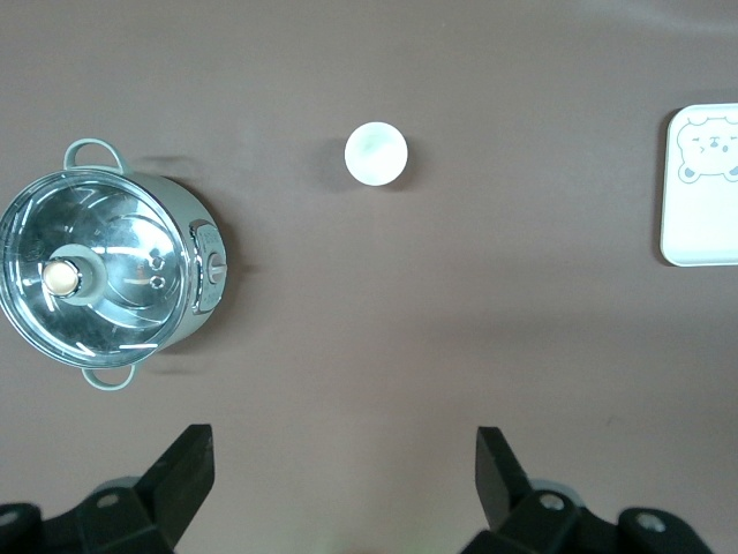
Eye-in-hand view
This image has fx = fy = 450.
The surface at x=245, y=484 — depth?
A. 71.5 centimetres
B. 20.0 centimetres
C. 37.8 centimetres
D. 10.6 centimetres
A.
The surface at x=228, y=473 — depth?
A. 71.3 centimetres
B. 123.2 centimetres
A.
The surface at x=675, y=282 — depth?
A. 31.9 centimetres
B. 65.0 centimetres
B.
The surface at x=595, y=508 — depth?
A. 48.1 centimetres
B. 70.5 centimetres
B.
